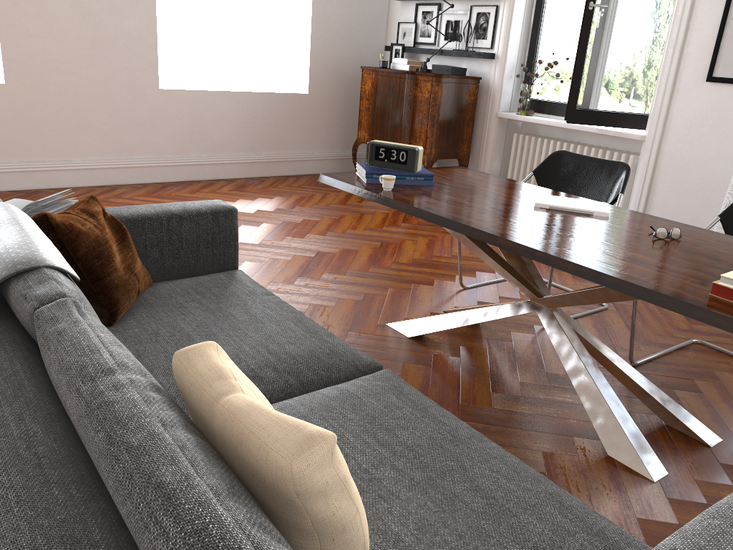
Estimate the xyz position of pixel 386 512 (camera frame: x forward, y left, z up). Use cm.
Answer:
(142, -4, -50)

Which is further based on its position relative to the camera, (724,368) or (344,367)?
(724,368)

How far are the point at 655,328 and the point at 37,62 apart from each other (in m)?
5.14

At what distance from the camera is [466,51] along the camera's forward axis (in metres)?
6.11

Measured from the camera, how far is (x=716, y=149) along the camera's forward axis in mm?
4582

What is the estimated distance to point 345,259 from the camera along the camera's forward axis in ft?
14.3

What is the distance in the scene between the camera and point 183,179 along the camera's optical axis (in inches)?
250

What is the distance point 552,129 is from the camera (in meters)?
6.11

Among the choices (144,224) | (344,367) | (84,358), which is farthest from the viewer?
(144,224)

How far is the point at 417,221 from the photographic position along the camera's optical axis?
553 cm

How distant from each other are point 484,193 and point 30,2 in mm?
4286

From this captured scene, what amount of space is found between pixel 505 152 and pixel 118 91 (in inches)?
147

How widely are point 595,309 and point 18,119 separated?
15.8 feet

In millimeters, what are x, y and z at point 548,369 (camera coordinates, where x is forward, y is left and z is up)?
(3030, -870, -383)

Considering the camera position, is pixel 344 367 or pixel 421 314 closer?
pixel 344 367

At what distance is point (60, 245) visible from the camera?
2.14m

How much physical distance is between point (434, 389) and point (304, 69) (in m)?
5.07

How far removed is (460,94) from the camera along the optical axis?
6055mm

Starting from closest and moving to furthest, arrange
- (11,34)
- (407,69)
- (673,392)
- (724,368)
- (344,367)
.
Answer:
(344,367), (673,392), (724,368), (11,34), (407,69)

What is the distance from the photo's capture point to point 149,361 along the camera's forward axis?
6.61ft

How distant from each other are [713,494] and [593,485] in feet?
1.38

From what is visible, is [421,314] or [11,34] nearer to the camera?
[421,314]

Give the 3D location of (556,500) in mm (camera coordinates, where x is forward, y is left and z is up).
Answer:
(1517, -454, -507)
